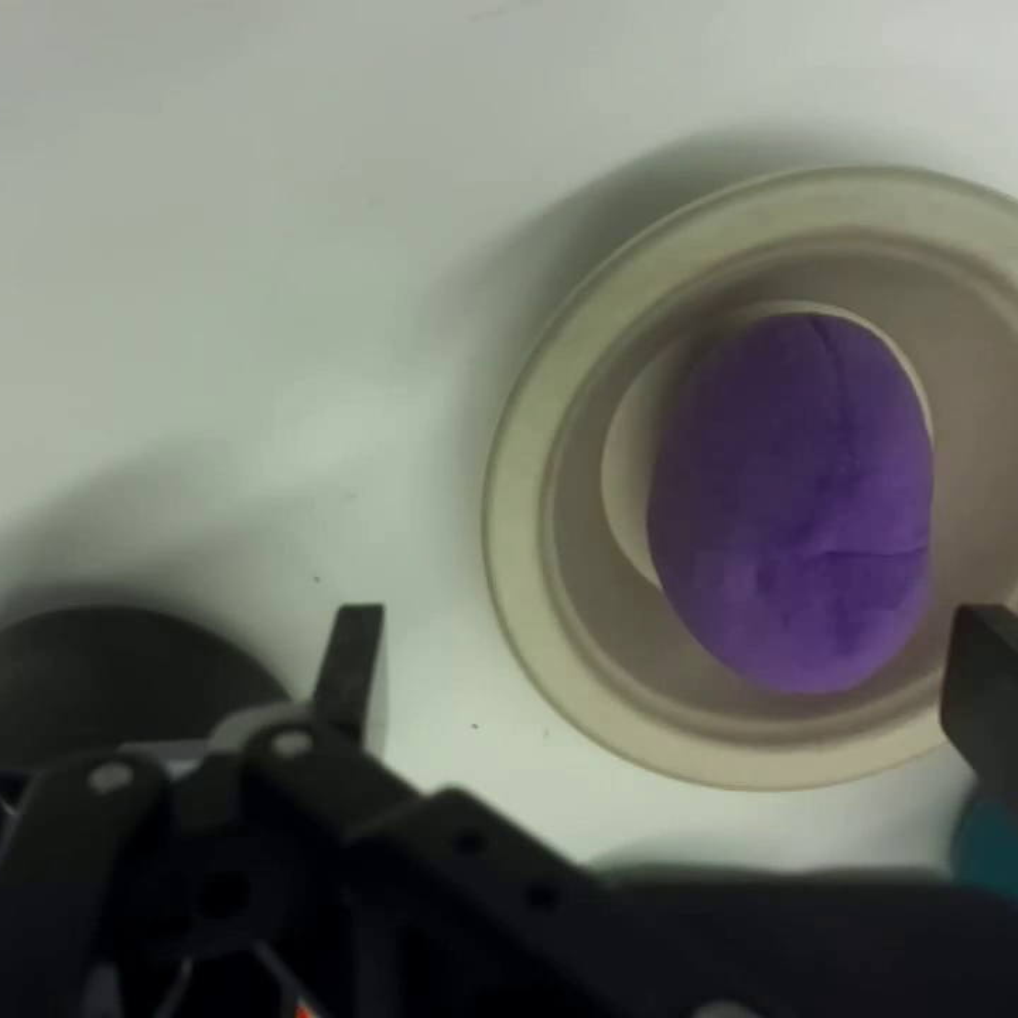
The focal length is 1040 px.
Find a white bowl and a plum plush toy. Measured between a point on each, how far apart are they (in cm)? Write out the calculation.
White bowl: at (762, 764), depth ~ 28.0 cm
Plum plush toy: at (793, 509), depth ~ 21.7 cm
Difference in the image plane ~ 7.0 cm
Depth difference = 28.0 - 21.7 = 6.3 cm
Total distance = sqrt(difference in the image plane**2 + depth difference**2) = sqrt(7.0**2 + 6.3**2) = 9.4 cm
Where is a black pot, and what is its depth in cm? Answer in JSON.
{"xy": [69, 694], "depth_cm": 23.5}
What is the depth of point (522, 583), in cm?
25.8
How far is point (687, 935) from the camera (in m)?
0.085
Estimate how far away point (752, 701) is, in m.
0.280
